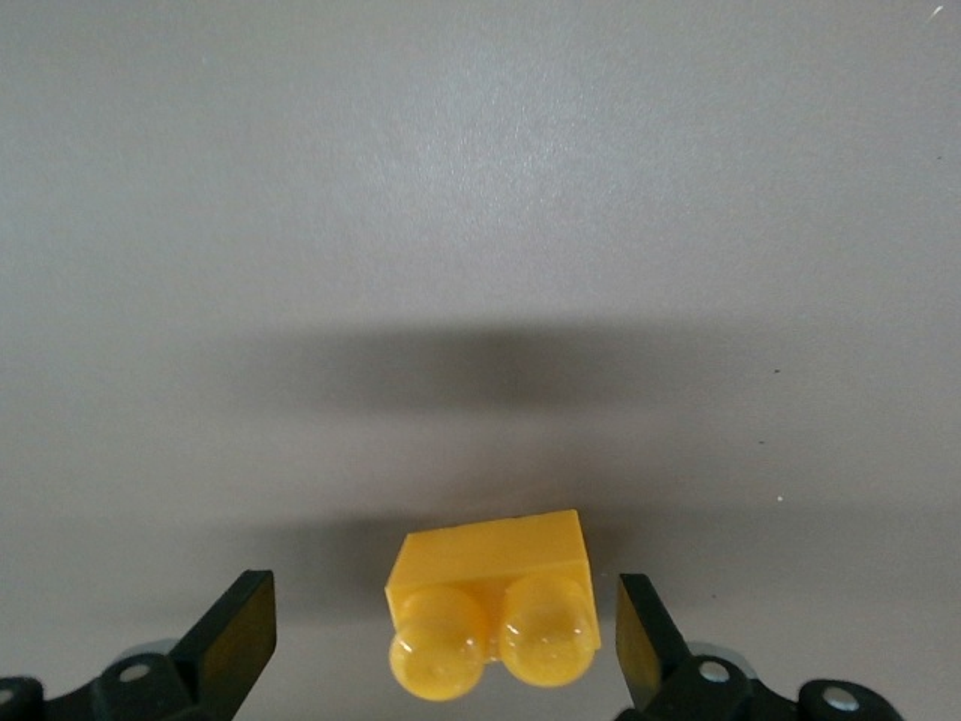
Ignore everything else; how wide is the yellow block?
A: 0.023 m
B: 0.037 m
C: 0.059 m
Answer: C
